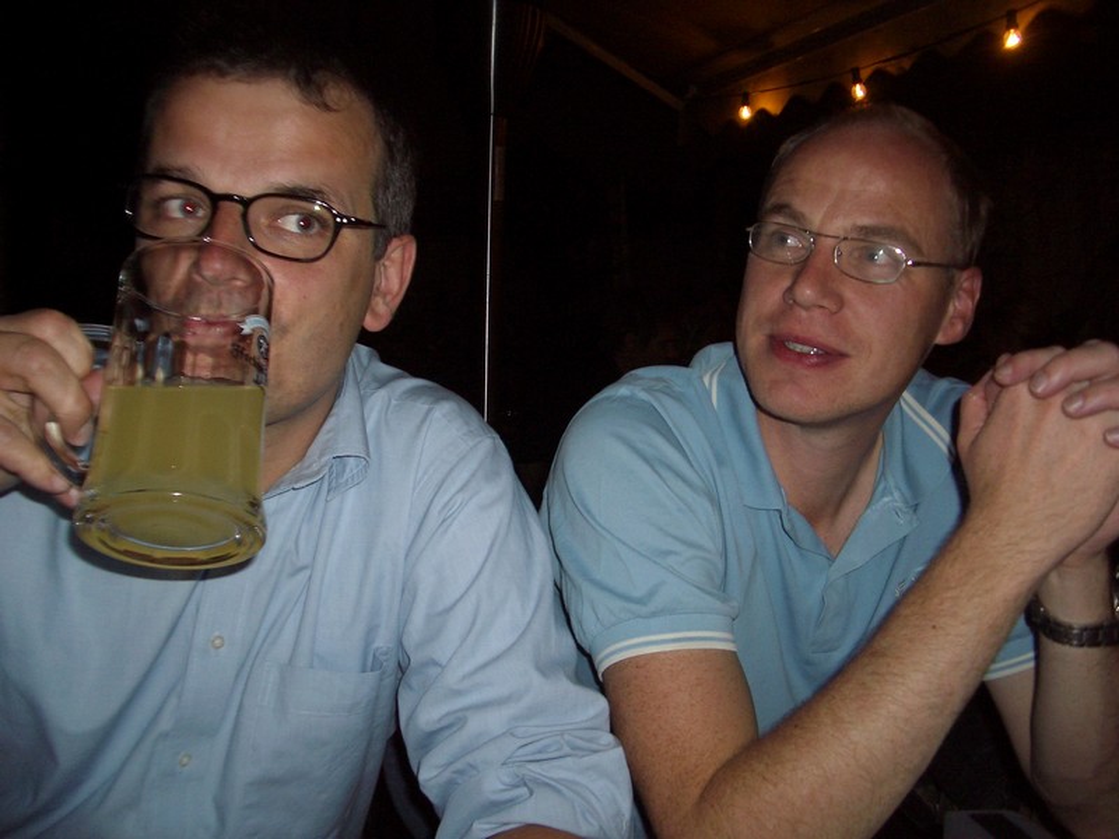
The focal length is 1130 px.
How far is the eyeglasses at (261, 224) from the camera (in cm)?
69.5
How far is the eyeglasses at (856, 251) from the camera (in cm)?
84.8
